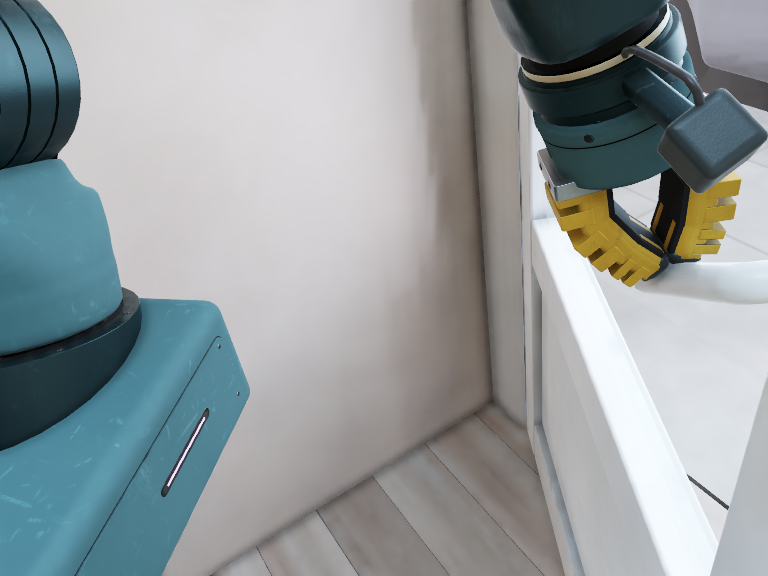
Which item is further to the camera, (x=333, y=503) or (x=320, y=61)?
(x=333, y=503)

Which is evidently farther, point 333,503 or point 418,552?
point 333,503

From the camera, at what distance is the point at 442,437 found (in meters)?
1.561

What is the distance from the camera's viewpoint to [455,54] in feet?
3.591

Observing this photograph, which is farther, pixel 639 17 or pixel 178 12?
pixel 178 12

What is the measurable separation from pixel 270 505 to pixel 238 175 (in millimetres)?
706

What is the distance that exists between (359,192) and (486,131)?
24.3cm

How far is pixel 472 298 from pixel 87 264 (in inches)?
41.19

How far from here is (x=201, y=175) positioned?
0.962 metres

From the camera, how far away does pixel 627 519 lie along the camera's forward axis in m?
0.738

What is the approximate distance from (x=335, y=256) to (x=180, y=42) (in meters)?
0.428

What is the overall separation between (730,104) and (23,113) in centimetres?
36.0

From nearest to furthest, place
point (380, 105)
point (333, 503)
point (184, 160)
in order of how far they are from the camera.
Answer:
1. point (184, 160)
2. point (380, 105)
3. point (333, 503)

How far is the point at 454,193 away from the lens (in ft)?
4.056

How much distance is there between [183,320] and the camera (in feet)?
1.518

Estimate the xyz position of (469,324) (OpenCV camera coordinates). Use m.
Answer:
(0.179, 0.076, 1.436)

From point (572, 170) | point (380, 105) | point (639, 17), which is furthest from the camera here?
point (380, 105)

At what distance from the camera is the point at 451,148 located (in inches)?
46.56

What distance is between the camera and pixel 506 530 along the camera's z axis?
4.457 feet

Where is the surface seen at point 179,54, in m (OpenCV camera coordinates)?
(-0.259, -0.295, 0.869)

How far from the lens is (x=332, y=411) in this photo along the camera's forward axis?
1.337 meters

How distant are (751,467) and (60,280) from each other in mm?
426

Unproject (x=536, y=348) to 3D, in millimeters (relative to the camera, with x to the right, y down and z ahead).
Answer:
(282, 112, 1270)
